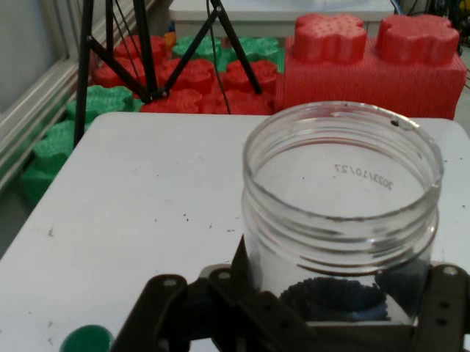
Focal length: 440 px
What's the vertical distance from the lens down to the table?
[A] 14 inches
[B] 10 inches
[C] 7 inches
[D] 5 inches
A
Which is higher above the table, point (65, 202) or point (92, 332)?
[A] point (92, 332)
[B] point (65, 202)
A
